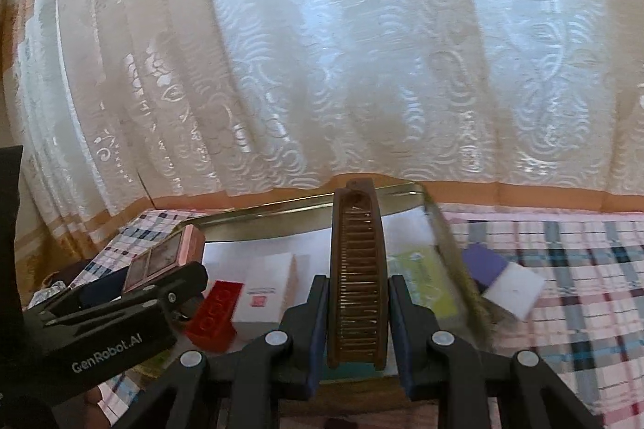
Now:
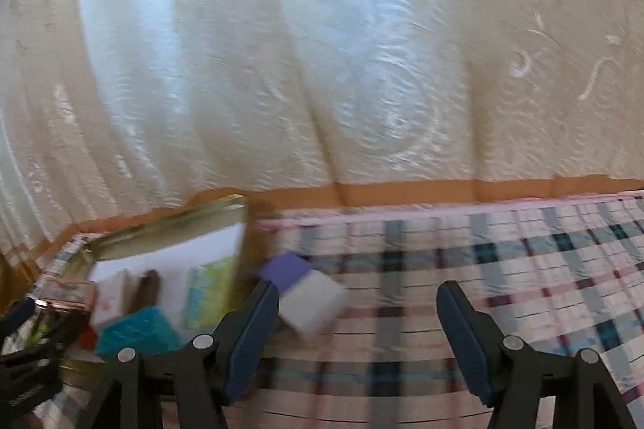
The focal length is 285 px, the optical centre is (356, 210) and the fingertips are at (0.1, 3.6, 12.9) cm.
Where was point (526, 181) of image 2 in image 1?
[637, 197]
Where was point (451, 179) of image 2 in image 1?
[590, 189]
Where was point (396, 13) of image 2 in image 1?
[580, 40]
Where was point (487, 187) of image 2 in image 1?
[611, 199]
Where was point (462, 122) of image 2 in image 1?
[608, 141]
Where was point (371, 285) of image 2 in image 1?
[549, 277]
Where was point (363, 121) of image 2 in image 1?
[538, 128]
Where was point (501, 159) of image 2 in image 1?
[626, 176]
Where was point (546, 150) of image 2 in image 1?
out of view
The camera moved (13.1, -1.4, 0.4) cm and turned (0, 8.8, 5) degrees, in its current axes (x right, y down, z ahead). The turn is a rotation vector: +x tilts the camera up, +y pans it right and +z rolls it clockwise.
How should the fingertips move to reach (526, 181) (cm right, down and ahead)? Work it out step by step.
Same point in image 1: (637, 197)
Lens distortion: too large to triangulate
Depth ≈ 27.7 cm
Right of the camera ≈ 19.0 cm
Down from the camera ≈ -3.2 cm
Offset = (right, down, depth) − fingertips = (19.0, -3.2, 27.7) − (0.1, 3.6, 12.9) = (18.9, -6.8, 14.8) cm
Would the fingertips close on that exact spot? no
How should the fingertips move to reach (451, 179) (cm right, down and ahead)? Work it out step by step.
Same point in image 1: (590, 189)
Lens distortion: too large to triangulate
Depth ≈ 28.5 cm
Right of the camera ≈ 9.9 cm
Down from the camera ≈ -3.1 cm
Offset = (right, down, depth) − fingertips = (9.9, -3.1, 28.5) − (0.1, 3.6, 12.9) = (9.8, -6.7, 15.6) cm
Would the fingertips close on that exact spot? no
